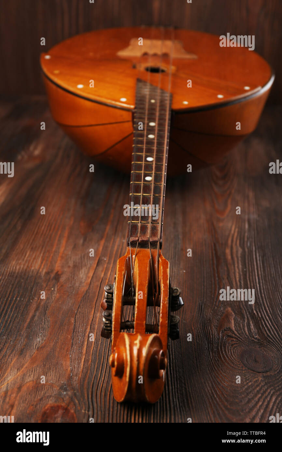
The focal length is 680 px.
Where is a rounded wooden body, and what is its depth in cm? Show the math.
Location: (194, 106)
Opposite edges: (46, 85), (265, 97)
Span in pixels = √((265 − 46)² + (97 − 85)²) = 219 px
Physical span ≈ 24.2 cm
Distance from the camera = focal length × physical span ÷ span in pixels = 680 × 24.2 ÷ 219 = 75.1 cm
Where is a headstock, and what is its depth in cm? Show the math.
Location: (140, 323)
Opposite edges: (136, 401), (144, 249)
Span in pixels = √((144 − 136)² + (401 − 249)²) = 152 px
Physical span ≈ 12.1 cm
Distance from the camera = focal length × physical span ÷ span in pixels = 680 × 12.1 ÷ 152 = 54.1 cm
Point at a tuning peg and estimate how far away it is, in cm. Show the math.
Location: (106, 324)
Opposite edges: (105, 338), (107, 309)
Span in pixels = √((107 − 105)² + (338 − 309)²) = 29 px
Physical span ≈ 2.3 cm
Distance from the camera = focal length × physical span ÷ span in pixels = 680 × 2.3 ÷ 29 = 53.9 cm
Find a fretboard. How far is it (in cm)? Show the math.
Location: (149, 164)
Opposite edges: (145, 247), (153, 86)
Span in pixels = √((153 − 145)² + (247 − 86)²) = 161 px
Physical span ≈ 15.4 cm
Distance from the camera = focal length × physical span ÷ span in pixels = 680 × 15.4 ÷ 161 = 65.0 cm
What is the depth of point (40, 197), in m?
0.79
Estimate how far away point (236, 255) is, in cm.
70.5
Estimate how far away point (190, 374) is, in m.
0.57
